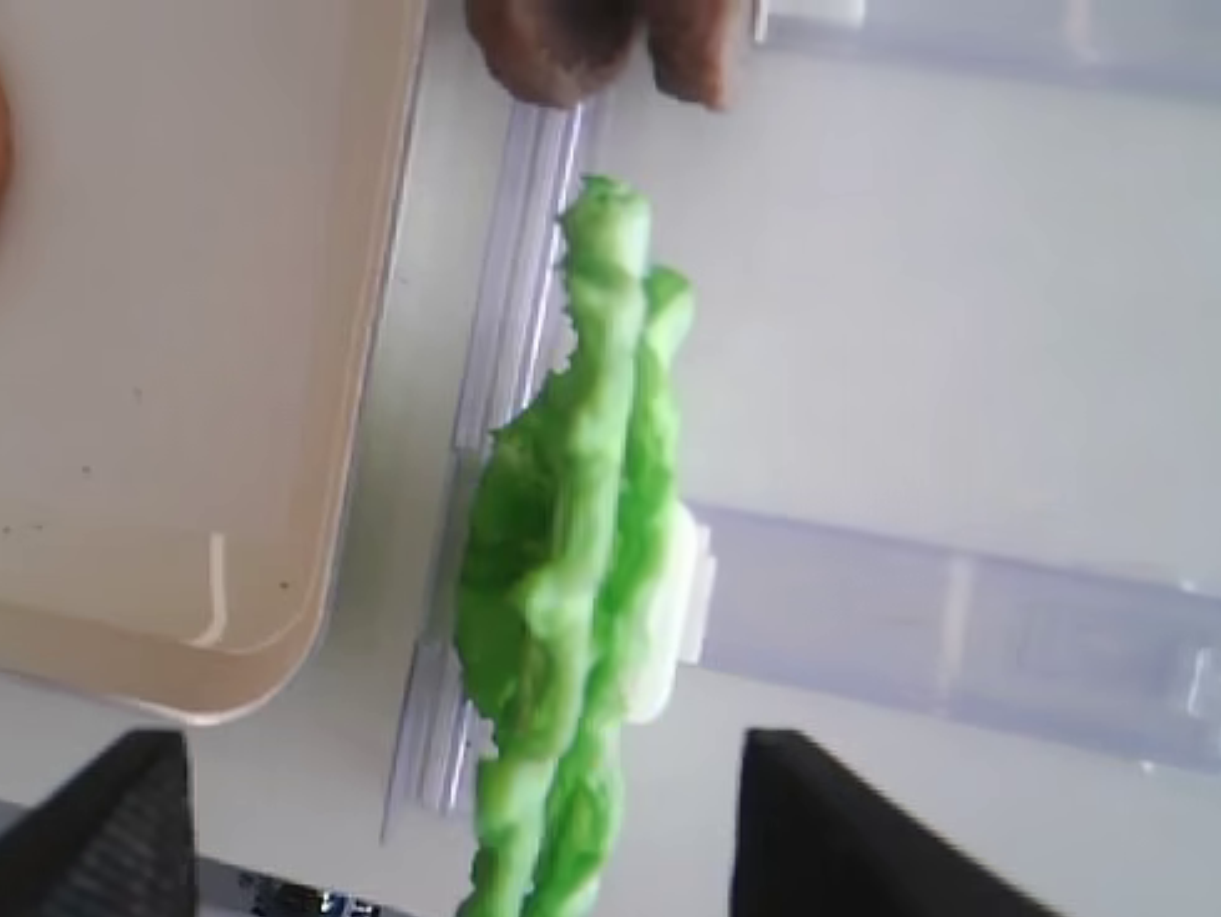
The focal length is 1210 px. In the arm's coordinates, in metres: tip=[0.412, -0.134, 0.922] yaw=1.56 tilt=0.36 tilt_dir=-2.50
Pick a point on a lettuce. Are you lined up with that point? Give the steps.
Lettuce: pixel (574, 626)
Going straight down, the gripper lands at: (497, 760)
Offset right in the picture ≈ 0.009 m
Offset up in the picture ≈ 0.016 m
Picture right, in the arm's axes = (cos(yaw), sin(yaw)) = (cos(1.56), sin(1.56)) = (0.011, 1.000)
Picture up, in the arm's axes = (-sin(yaw), cos(yaw)) = (-1.000, 0.011)
Move = offset right × picture right + offset up × picture up = 0.009 × (0.011, 1.000) + 0.016 × (-1.000, 0.011) = (-0.016, 0.009) m
New position = tip + move = (0.412, -0.134) + (-0.016, 0.009) = (0.396, -0.125) m
Length of the move = √((-0.016)² + 0.009²) = 0.018 m
Lined up (within 0.02 m)? 0.018 < 0.02, so yes
